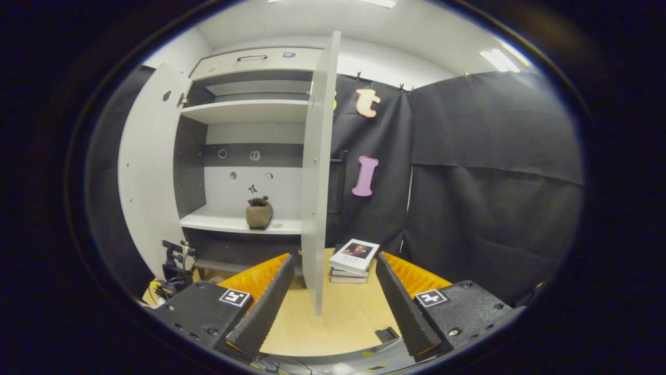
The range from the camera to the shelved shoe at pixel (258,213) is 47.3 centimeters.
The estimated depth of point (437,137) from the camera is 92.0 centimeters.
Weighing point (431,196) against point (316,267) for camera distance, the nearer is point (316,267).
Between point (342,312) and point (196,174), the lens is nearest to point (342,312).
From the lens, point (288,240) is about 77.6 centimeters away.
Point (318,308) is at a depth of 32.3 centimeters.
